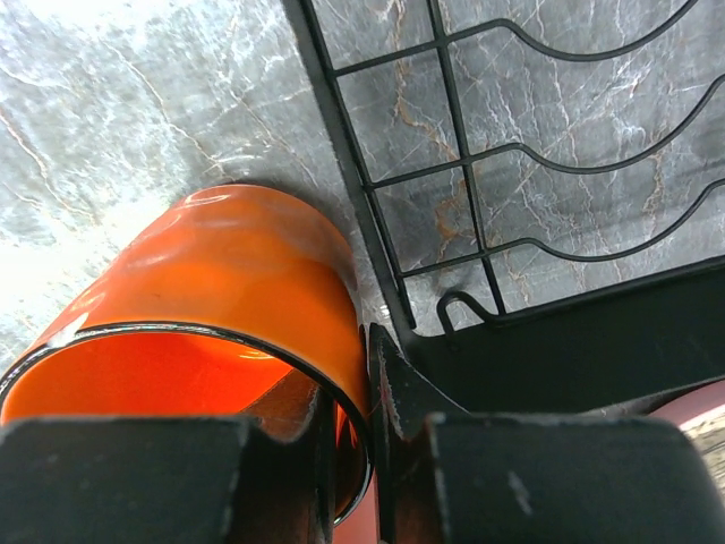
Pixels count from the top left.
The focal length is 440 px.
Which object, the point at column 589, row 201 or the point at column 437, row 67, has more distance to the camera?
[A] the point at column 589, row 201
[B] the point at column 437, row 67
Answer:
[A] the point at column 589, row 201
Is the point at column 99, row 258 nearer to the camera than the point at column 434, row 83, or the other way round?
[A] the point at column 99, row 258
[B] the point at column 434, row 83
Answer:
[B] the point at column 434, row 83
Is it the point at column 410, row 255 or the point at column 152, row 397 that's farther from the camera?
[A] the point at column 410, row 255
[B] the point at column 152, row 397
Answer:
[A] the point at column 410, row 255
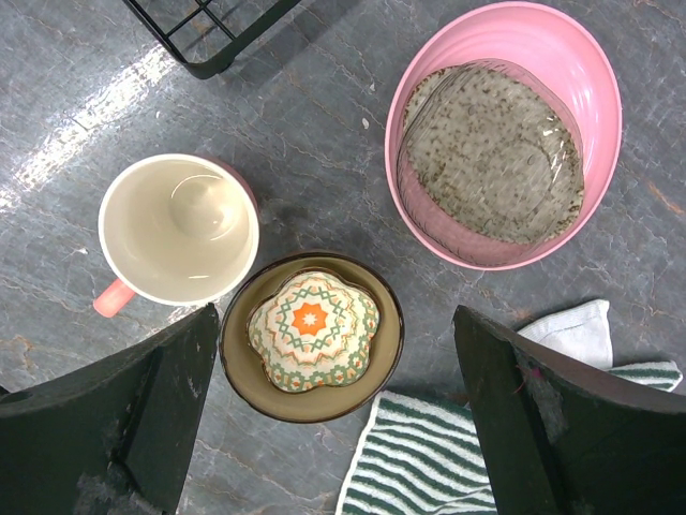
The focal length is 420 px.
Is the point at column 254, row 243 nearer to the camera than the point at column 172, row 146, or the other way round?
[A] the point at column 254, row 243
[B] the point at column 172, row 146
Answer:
[A] the point at column 254, row 243
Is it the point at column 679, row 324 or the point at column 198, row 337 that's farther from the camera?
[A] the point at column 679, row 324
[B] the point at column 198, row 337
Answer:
[A] the point at column 679, row 324
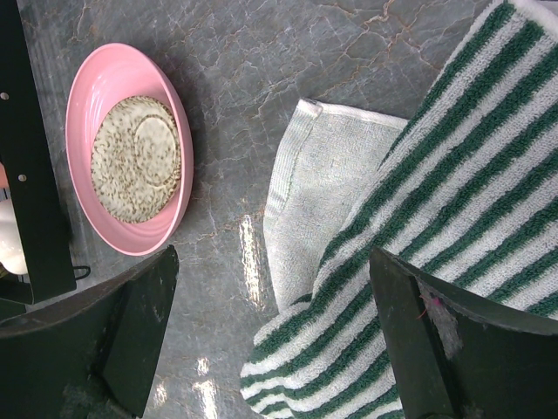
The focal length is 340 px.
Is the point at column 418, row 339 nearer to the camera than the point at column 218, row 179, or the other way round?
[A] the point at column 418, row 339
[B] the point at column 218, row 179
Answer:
[A] the point at column 418, row 339
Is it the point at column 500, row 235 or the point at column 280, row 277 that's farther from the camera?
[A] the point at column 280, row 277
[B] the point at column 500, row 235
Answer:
[A] the point at column 280, row 277
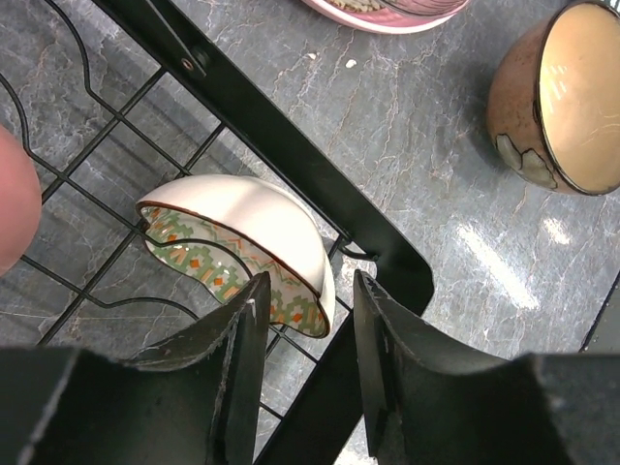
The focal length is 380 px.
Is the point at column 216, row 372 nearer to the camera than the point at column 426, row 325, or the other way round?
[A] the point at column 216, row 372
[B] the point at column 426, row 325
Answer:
[A] the point at column 216, row 372
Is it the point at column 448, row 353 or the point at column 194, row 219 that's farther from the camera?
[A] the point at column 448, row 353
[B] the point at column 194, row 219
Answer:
[B] the point at column 194, row 219
